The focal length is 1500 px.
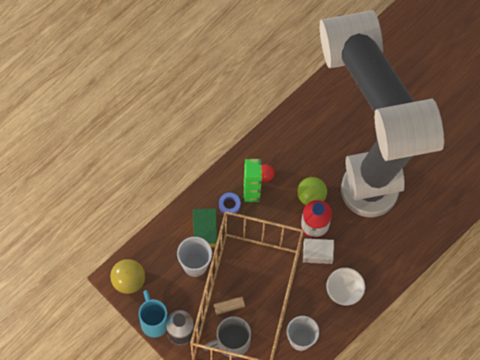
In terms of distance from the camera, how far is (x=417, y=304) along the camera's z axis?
4.482 meters

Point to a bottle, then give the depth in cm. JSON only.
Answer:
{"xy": [316, 219], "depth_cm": 358.1}

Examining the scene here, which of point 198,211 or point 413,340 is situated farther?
point 413,340

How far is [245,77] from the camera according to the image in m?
4.699

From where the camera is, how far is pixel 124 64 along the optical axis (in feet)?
15.445

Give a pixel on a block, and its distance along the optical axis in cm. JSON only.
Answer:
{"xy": [229, 305], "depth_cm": 361.9}

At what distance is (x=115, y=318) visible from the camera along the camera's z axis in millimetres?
4456

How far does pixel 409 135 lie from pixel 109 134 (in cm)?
177.1

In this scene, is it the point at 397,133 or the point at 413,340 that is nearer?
the point at 397,133

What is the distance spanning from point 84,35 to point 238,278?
1.376 m

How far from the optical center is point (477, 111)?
379.7cm

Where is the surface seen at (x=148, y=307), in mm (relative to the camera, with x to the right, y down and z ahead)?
(-218, 302, 3562)

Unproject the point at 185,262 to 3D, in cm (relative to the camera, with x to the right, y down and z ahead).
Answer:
(-13.3, 20.0, 366.0)

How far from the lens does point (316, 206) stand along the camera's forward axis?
356.4 cm

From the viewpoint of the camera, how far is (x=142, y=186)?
4584 millimetres

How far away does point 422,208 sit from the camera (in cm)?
371.5

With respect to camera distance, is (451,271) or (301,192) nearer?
(301,192)

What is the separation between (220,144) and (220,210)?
3.103 ft

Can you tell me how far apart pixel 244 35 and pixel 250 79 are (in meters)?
0.151
